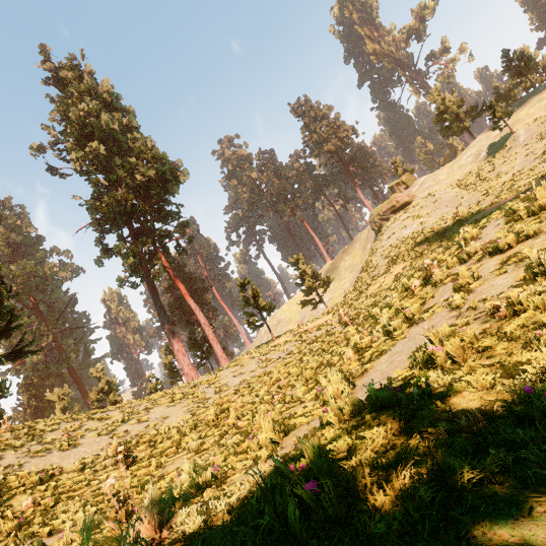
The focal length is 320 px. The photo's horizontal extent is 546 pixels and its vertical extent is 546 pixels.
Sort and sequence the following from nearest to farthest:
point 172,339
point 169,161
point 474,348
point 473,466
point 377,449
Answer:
1. point 473,466
2. point 377,449
3. point 474,348
4. point 172,339
5. point 169,161

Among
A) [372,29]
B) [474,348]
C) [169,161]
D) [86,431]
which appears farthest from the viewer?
[372,29]

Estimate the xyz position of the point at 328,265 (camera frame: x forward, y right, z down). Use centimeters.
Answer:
(6569, 1089, -148)

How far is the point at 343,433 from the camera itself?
3495 millimetres

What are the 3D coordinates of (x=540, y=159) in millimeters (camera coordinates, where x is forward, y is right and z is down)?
(24447, 18991, -8048)

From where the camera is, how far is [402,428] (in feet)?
10.1

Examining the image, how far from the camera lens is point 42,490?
8.73m

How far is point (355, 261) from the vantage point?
54.2 m

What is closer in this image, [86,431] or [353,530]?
[353,530]

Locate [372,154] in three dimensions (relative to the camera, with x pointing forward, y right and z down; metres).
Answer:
(77.78, 23.08, -27.52)

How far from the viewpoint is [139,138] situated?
35.8 m

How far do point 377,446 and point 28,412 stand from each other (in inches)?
2575

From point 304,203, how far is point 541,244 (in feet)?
226

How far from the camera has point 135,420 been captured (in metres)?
13.7

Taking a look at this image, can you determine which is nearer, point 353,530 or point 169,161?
point 353,530

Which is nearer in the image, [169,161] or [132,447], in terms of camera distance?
[132,447]

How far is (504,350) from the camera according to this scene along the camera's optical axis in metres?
4.01

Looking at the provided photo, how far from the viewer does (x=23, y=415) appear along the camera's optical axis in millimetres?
53519

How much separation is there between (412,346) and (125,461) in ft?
29.6

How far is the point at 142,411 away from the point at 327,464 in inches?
575

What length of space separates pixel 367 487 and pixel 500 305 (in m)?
4.15

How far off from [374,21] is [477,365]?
10244cm

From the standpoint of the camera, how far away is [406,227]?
102 ft
